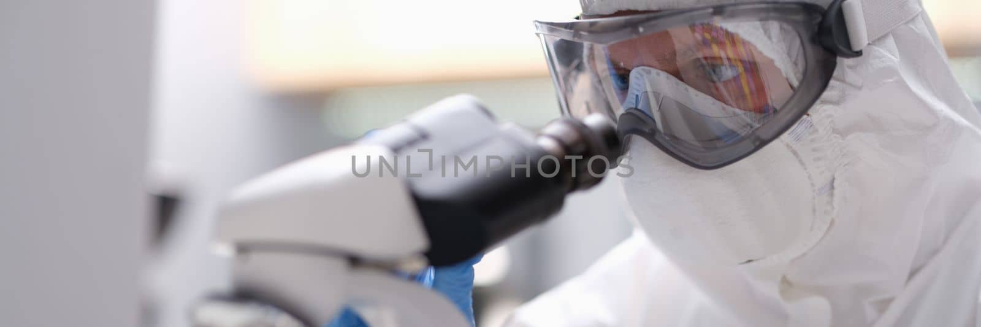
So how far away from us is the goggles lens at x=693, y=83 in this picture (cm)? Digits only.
53.4
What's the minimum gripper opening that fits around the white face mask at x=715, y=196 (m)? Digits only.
0.117
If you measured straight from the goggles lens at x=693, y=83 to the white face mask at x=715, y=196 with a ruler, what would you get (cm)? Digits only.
5.9
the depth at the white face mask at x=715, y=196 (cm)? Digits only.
53.4
